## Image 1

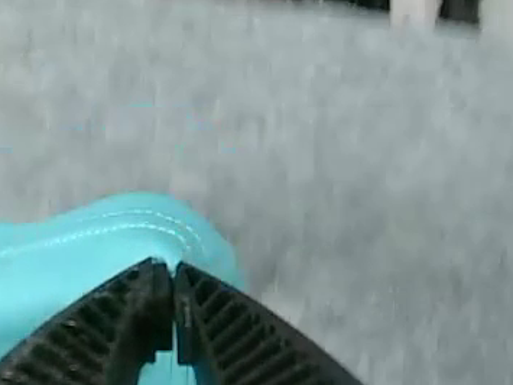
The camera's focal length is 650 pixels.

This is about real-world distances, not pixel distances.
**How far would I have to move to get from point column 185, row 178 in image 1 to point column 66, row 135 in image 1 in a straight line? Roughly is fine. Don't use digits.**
Two inches

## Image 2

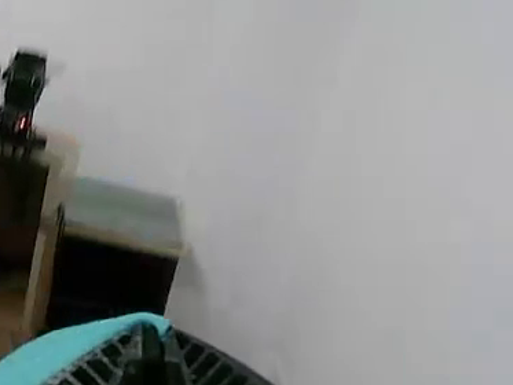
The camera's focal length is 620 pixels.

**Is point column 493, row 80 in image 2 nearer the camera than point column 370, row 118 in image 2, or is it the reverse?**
Point column 493, row 80 in image 2

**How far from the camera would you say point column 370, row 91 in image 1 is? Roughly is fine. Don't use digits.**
Twelve inches

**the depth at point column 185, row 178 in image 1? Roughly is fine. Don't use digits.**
Eleven inches

